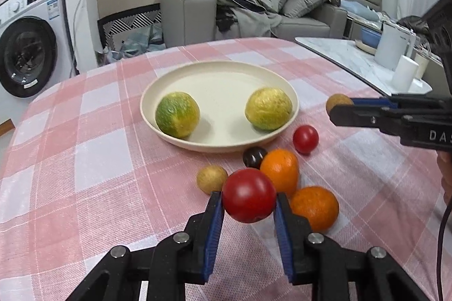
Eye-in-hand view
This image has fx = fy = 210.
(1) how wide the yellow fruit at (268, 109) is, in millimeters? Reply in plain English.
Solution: Width-wise, the yellow fruit at (268, 109) comes in at 46 mm.
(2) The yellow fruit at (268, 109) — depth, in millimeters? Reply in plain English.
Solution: The yellow fruit at (268, 109) appears at a camera distance of 210 mm.
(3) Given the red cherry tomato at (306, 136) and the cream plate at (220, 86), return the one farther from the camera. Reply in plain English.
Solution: In terms of distance to the camera, between the red cherry tomato at (306, 136) and the cream plate at (220, 86) the larger belongs to the cream plate.
